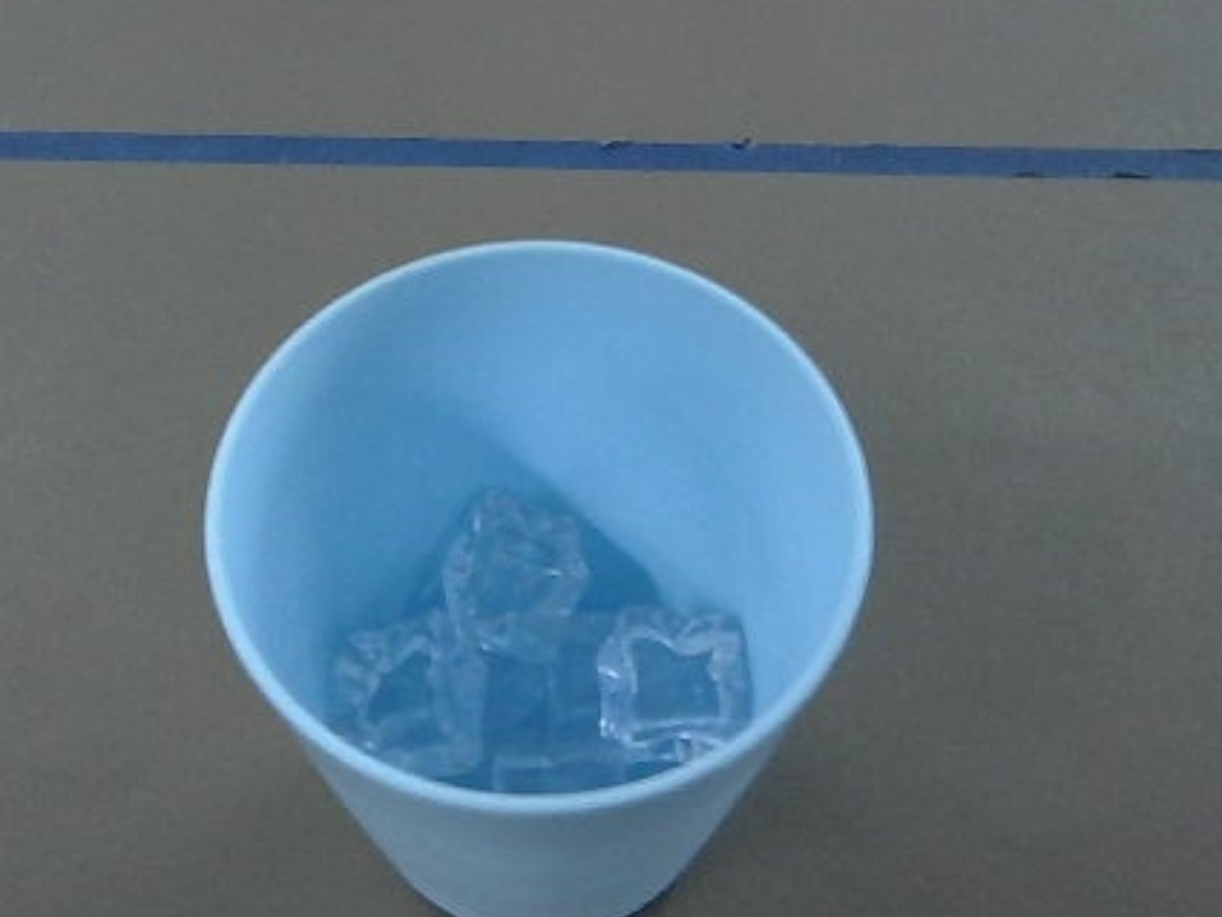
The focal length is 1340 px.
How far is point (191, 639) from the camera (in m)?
0.238
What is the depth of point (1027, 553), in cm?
24.6
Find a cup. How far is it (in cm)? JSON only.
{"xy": [596, 378], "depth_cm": 19.3}
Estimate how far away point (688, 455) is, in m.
0.195
